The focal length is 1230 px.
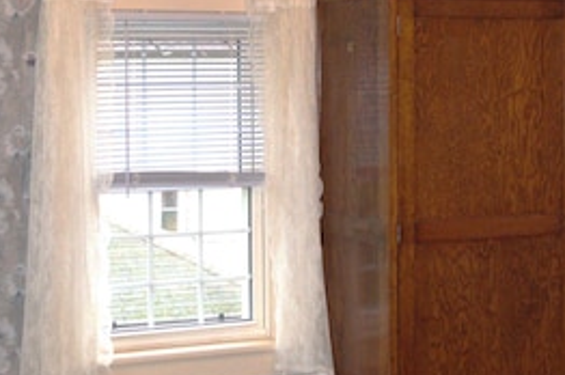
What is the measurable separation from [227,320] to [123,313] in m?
0.44

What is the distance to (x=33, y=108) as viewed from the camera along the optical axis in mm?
4609

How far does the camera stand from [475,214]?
4.65m

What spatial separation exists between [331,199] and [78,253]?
3.35 ft

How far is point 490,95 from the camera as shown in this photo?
182 inches

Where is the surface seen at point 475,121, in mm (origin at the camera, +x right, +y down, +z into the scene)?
(726, -248, 4620)

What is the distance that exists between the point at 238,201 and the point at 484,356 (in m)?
1.16

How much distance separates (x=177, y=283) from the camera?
4968mm

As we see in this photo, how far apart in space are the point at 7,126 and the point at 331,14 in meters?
1.33

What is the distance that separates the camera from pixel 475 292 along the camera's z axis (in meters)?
4.68

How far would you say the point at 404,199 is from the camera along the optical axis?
4508mm

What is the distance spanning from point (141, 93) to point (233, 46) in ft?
1.41

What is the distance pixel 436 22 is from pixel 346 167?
679mm

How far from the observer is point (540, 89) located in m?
4.72

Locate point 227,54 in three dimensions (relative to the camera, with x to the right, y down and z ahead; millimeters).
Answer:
(-219, -527, 4876)

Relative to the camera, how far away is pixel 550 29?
186 inches

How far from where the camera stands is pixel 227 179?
4.91 m

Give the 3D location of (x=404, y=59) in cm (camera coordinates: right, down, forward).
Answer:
(44, -47, 446)
